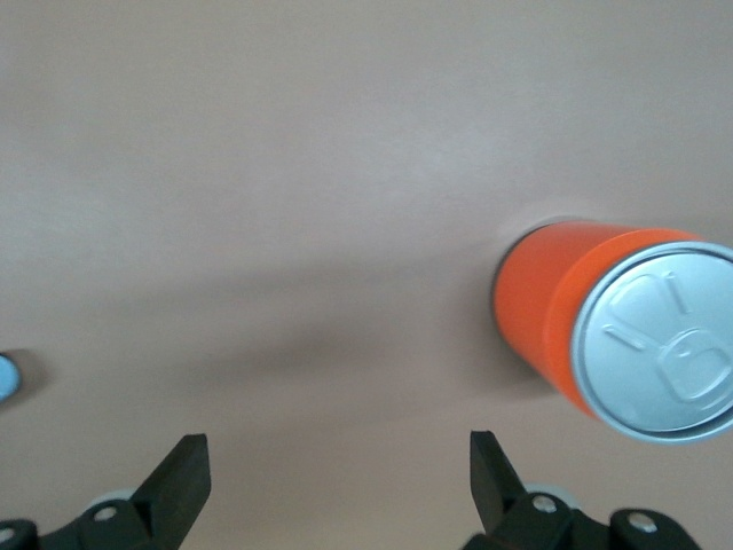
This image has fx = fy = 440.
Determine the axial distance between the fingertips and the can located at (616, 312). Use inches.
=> 7.1
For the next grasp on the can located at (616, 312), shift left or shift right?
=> right
